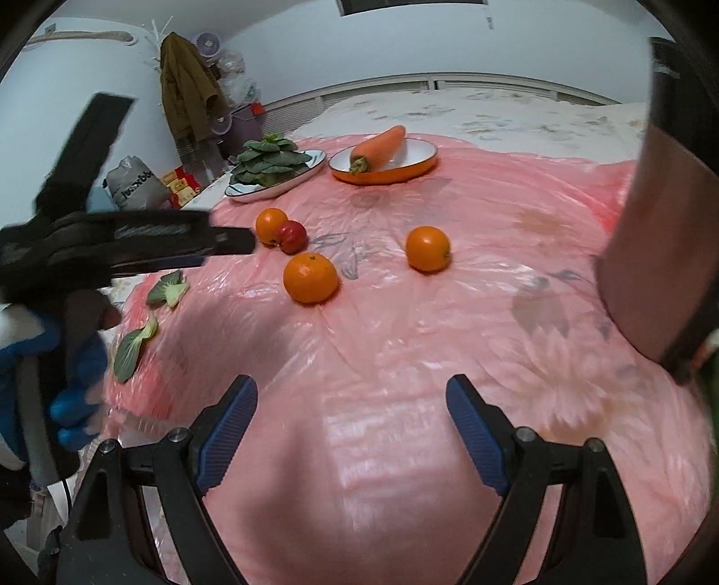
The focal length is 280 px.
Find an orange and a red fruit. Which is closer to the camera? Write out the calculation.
Orange: pixel (310, 279), depth ≈ 21.2 cm
Red fruit: pixel (290, 236), depth ≈ 26.5 cm
Compare the depths: 21.2 < 26.5
Closer to the camera: orange
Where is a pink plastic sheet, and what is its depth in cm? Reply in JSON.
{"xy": [350, 482], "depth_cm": 11.9}
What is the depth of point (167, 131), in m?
1.244
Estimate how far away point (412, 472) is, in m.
0.116
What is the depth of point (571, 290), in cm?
17.0
